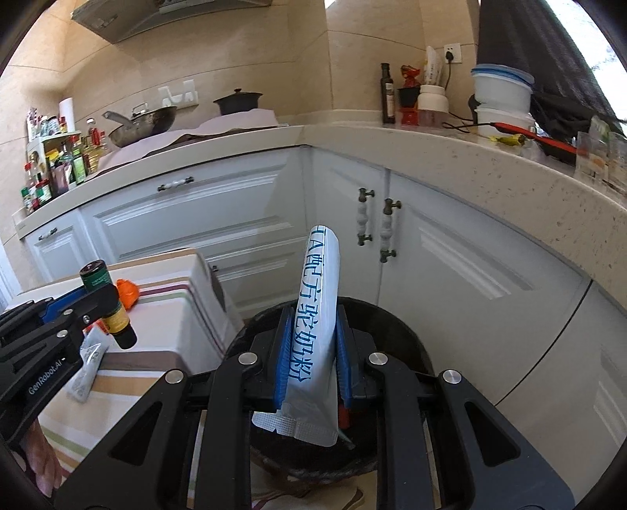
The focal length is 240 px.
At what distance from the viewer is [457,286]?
0.923 feet

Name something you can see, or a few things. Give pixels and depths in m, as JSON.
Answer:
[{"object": "white sachet", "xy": [318, 334], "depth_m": 0.101}]

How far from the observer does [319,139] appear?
55.7 cm

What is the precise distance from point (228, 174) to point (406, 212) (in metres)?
0.525

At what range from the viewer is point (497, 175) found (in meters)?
0.161

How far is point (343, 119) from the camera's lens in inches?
28.83

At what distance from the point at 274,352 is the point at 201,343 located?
0.273m

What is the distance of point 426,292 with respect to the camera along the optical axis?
0.351 metres

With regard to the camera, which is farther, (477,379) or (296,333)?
(477,379)

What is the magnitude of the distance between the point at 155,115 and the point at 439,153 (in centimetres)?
91.9

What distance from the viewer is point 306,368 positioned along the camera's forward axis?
9.6 centimetres

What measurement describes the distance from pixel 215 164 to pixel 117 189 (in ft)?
1.090

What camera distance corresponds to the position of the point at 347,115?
2.388ft

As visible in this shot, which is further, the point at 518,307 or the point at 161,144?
the point at 161,144

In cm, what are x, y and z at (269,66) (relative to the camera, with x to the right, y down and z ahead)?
(-23.1, -94.6, 93.9)

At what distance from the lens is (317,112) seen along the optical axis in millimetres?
826

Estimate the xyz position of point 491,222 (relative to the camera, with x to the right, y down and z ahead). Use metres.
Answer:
(0.190, -0.033, 0.208)
